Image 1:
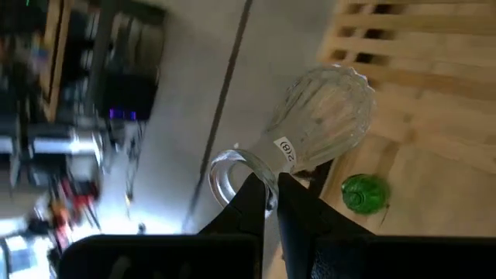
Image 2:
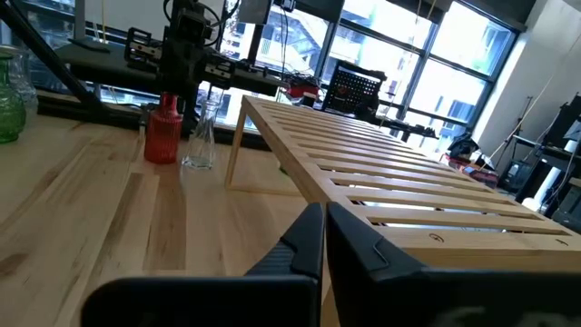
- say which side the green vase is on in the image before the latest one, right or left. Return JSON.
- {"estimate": "right"}
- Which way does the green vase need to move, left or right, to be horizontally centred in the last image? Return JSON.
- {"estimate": "right"}
